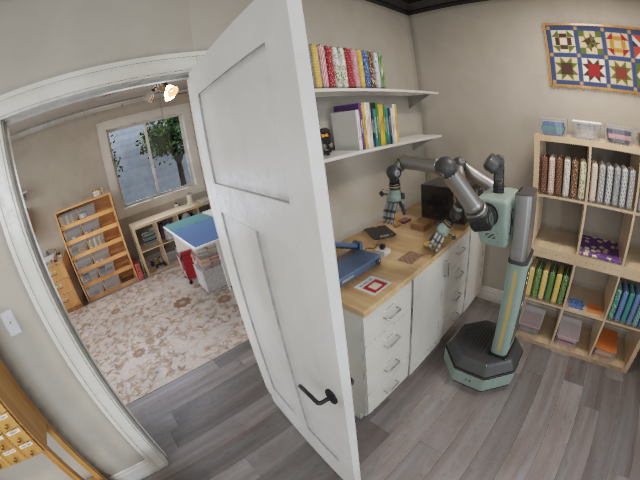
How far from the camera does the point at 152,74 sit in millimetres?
1032

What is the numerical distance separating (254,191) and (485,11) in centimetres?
228.1

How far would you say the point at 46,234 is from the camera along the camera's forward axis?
10.638 feet

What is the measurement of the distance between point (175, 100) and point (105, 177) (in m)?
1.66

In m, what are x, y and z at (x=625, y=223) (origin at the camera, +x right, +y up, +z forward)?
(2.056, 0.111, 1.319)

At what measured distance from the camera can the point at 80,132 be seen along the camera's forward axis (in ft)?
10.91

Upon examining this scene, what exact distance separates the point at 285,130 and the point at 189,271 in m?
3.42

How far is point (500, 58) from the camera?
1.74m

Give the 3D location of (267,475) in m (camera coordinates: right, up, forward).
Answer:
(-0.297, -1.334, 1.355)

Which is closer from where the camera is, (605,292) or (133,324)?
(605,292)

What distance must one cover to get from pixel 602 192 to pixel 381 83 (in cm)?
155.7

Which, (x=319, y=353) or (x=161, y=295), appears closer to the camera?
(x=319, y=353)

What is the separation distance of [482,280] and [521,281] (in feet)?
4.15

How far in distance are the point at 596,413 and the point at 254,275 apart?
7.428ft

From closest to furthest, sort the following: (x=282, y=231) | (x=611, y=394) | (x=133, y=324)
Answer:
(x=282, y=231) < (x=611, y=394) < (x=133, y=324)

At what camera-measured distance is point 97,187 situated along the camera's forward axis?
3.71m

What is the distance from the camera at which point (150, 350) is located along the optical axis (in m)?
2.48

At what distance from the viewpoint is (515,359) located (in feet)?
5.23

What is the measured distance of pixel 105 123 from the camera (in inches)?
139.77

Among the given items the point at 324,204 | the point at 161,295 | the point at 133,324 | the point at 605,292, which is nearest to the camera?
the point at 324,204

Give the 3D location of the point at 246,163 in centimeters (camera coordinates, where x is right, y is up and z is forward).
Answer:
(-22.6, 23.5, 90.0)

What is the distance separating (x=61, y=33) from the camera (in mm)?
709

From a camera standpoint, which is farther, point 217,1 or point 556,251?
point 556,251
